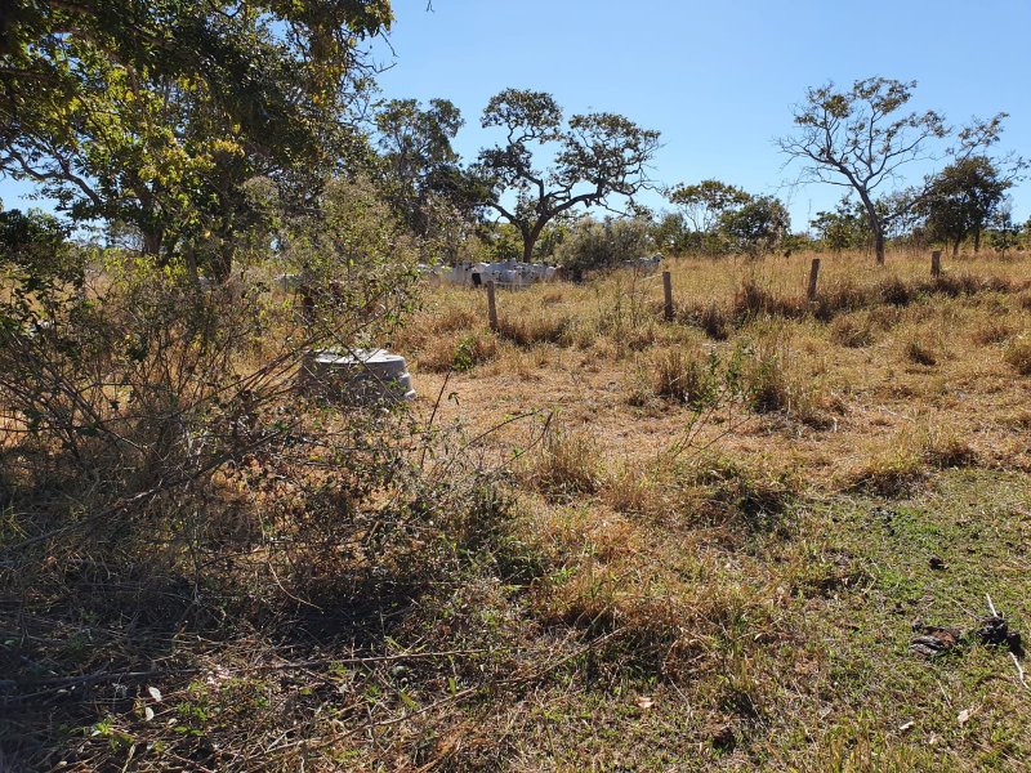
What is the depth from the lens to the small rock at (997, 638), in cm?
278.0
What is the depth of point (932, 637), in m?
2.787
